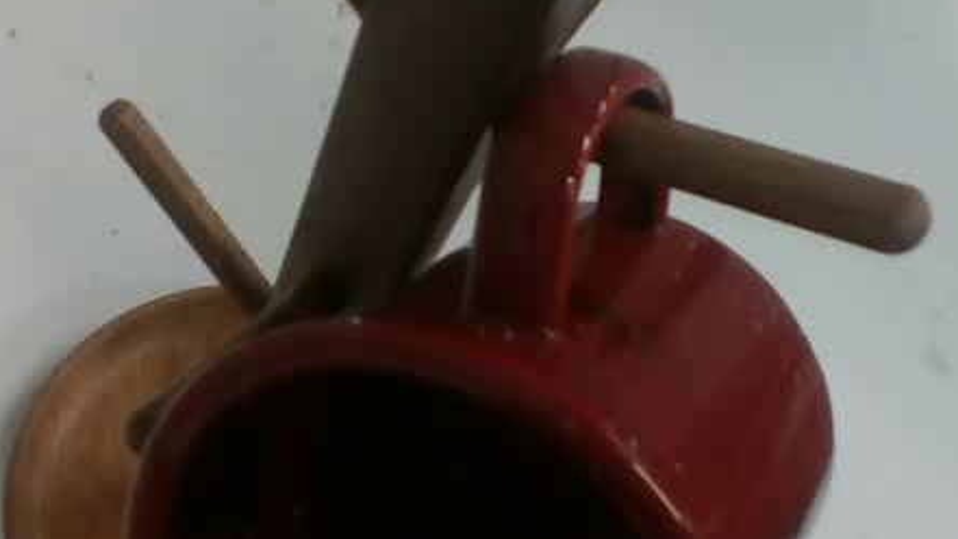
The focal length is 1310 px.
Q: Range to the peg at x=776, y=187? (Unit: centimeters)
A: Looks like 17.2 centimeters.
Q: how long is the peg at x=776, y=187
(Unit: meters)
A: Approximately 0.045 meters.
